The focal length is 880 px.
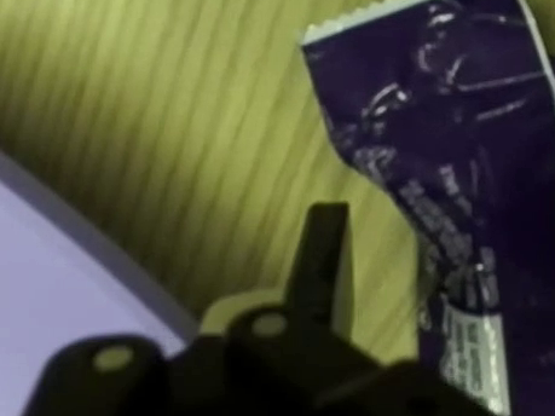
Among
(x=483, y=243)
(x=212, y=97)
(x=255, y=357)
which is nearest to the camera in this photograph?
(x=255, y=357)

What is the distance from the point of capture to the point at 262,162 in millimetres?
181

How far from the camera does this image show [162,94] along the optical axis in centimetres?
18.1

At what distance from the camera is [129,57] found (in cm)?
17.9

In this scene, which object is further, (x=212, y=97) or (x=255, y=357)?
(x=212, y=97)

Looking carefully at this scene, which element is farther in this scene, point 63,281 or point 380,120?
point 63,281

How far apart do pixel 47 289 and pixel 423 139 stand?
89 mm

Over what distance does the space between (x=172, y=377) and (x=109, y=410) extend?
0.59 inches

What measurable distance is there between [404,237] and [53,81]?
0.252ft

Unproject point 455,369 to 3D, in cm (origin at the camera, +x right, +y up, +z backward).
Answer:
(3.2, -2.9, -15.8)

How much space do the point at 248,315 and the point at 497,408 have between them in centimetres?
5.9

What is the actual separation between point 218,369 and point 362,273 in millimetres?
73

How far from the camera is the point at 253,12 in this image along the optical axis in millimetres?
172

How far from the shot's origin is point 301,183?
18.1 cm

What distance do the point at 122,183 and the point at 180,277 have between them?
0.023m

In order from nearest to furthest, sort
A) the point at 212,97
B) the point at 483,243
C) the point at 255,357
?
the point at 255,357 → the point at 483,243 → the point at 212,97

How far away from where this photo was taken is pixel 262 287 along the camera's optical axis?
0.189 metres

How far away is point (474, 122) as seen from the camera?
147 millimetres

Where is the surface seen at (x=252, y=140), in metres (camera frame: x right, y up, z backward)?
(-0.005, 0.014, -0.180)

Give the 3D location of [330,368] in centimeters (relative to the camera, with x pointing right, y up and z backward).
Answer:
(0.6, -1.8, -10.4)

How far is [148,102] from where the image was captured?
182 mm

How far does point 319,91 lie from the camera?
0.510 feet

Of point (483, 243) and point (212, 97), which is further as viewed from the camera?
point (212, 97)
